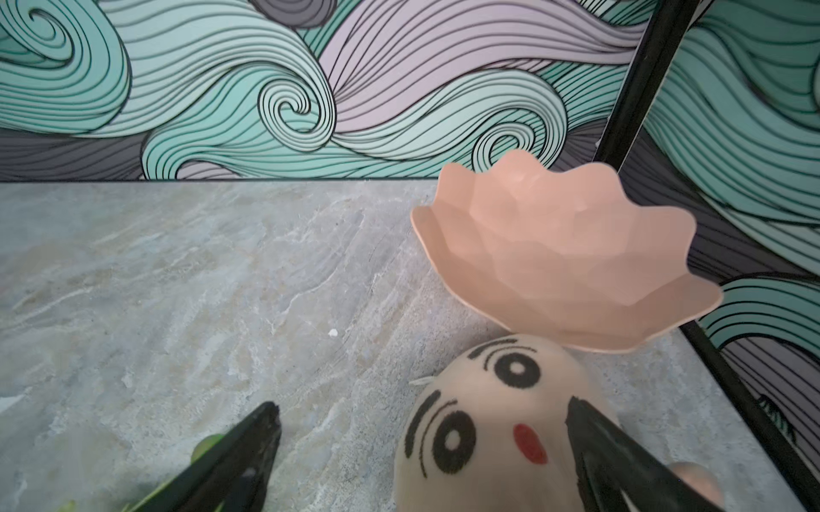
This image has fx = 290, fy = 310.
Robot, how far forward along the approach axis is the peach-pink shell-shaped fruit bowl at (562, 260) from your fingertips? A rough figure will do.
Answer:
0.23 meters
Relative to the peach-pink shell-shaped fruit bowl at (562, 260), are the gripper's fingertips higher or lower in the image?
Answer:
lower
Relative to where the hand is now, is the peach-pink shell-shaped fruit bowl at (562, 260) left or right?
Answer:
right
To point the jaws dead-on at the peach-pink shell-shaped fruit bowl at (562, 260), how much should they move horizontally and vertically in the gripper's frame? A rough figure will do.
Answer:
0.16 meters to the right / 0.07 meters down
